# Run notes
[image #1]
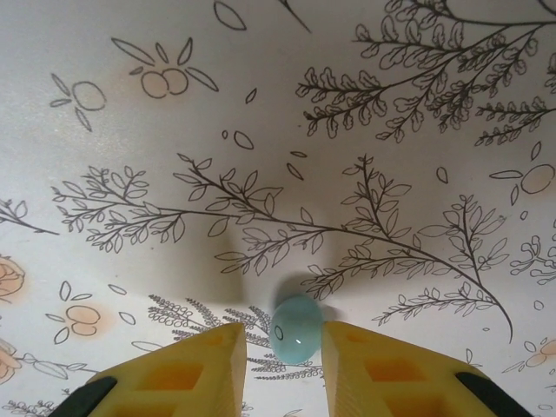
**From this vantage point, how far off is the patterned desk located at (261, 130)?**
Depth: 73mm.

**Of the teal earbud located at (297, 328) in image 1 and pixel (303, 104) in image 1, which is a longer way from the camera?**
The teal earbud located at (297, 328) in image 1, I'd say.

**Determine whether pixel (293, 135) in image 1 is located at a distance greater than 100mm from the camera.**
no

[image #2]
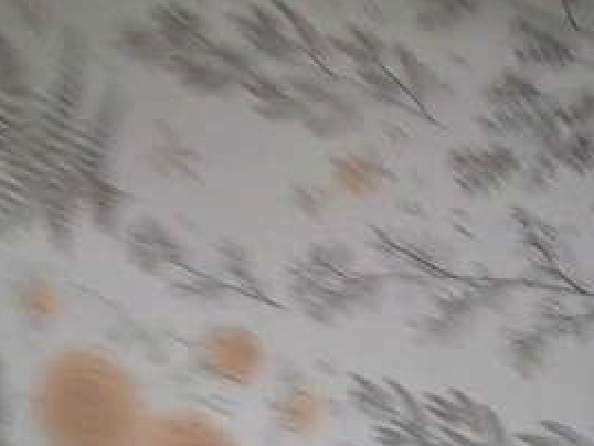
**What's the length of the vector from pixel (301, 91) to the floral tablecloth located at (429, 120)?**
Looks like 40mm.

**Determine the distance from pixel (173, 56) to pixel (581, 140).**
Around 128mm.

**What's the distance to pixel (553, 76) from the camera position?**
Maybe 247mm.

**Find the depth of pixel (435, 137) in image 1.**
About 79mm.

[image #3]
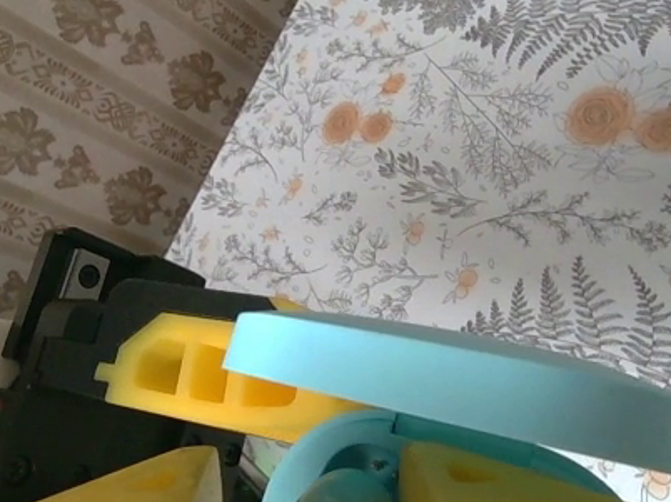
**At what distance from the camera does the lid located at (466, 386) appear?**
The camera is 67mm from the lid located at (466, 386).

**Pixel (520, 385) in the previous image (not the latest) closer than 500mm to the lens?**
yes

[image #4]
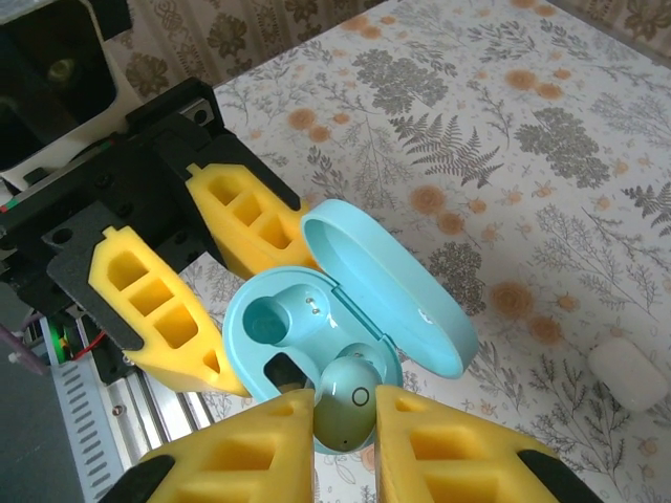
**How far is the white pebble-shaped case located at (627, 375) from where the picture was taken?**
I'd say 353mm.

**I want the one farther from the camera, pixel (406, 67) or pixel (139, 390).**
It would be pixel (406, 67).

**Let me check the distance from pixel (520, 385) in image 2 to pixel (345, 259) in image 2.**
They're about 61mm apart.

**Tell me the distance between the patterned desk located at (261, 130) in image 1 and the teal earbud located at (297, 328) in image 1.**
The distance is about 56mm.

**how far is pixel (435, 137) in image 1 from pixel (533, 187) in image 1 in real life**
It comes to 36mm.

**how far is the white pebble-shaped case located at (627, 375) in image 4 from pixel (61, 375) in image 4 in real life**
I get 553mm.

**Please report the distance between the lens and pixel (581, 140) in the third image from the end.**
Estimated at 245mm.

